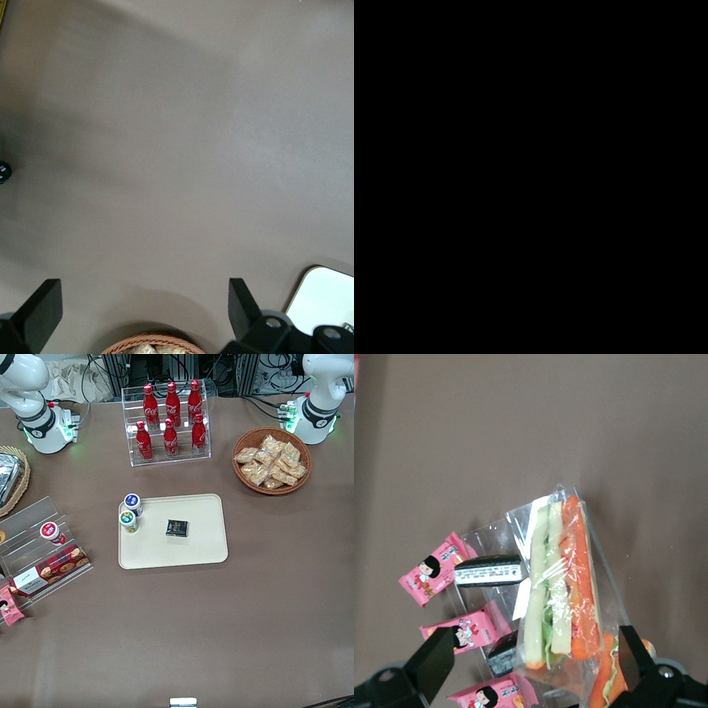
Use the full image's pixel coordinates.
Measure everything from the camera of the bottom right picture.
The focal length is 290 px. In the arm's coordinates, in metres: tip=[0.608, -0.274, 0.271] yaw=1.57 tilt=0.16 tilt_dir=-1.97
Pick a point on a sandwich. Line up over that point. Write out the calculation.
Sandwich: at (562, 583)
Where the gripper would land: (552, 602)
Error right in the picture ~ 0.006 m
Error up in the picture ~ 0.011 m
Picture right, in the arm's axes = (cos(yaw), sin(yaw)) = (cos(1.57), sin(1.57)) = (0.001, 1.000)
Picture up, in the arm's axes = (-sin(yaw), cos(yaw)) = (-1.000, 0.001)
Move = error right * picture right + error up * picture up = 0.006 * (0.001, 1.000) + 0.011 * (-1.000, 0.001) = (-0.011, 0.006) m
New position = tip + move = (0.608, -0.274) + (-0.011, 0.006) = (0.597, -0.268) m
Length of the move = sqrt((-0.011)**2 + 0.006**2) = 0.013 m
Lined up before moving (within 0.02 m)? 0.013 < 0.02, so yes
